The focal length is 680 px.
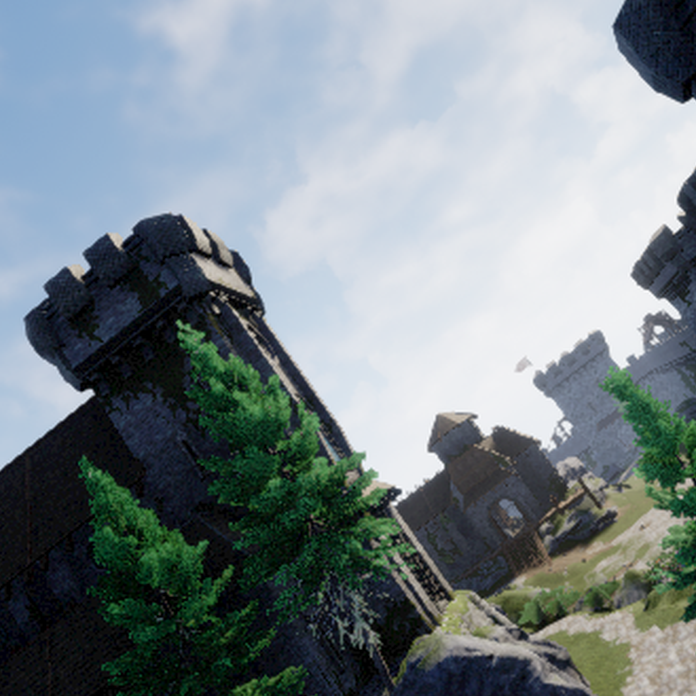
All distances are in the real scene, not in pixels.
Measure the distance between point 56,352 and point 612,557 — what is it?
39575 millimetres

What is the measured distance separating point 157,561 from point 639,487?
55539 mm

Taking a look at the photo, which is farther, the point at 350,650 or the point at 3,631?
the point at 3,631

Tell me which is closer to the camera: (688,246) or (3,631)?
(3,631)

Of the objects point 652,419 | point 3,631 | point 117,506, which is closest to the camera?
point 652,419

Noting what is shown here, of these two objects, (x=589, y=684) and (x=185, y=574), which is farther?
(x=589, y=684)

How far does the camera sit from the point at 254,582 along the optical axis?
20811 millimetres

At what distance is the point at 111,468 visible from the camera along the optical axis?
2972 cm

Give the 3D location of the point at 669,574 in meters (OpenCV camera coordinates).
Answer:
(9.78, 6.90, 19.24)

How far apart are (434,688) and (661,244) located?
3651 cm

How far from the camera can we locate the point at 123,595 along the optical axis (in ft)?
70.4

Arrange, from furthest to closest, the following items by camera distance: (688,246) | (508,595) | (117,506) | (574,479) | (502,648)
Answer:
(574,479) → (688,246) → (508,595) → (117,506) → (502,648)

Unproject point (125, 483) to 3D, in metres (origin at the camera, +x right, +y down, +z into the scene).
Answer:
(-8.79, 5.57, 28.66)

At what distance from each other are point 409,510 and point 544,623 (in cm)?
3111

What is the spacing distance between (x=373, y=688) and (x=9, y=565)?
16294mm

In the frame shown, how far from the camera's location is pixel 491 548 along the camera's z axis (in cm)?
6171

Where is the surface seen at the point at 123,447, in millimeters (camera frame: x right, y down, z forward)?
(-9280, 4296, 30027)

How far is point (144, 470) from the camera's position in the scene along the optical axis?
28752mm

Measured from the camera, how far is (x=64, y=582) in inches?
1148

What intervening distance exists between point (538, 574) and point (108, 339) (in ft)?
128

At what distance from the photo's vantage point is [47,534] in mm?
29726

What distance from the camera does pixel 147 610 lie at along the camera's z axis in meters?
20.4

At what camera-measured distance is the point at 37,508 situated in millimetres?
31146
